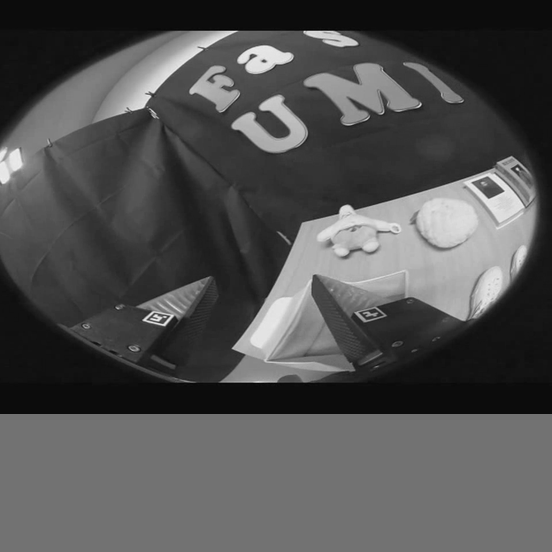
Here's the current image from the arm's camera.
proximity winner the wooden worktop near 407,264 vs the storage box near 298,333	The storage box.
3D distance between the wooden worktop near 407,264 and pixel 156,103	1.269 metres.
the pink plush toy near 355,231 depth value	0.459 metres.
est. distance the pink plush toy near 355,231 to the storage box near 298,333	0.318 metres.
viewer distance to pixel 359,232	0.454 metres.
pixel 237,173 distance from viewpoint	0.909 metres.
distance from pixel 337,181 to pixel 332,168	0.070 metres.
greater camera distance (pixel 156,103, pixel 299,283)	Pixel 156,103.
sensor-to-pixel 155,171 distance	0.684 metres.
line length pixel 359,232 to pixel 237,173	0.667 metres.
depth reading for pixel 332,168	0.726 metres.
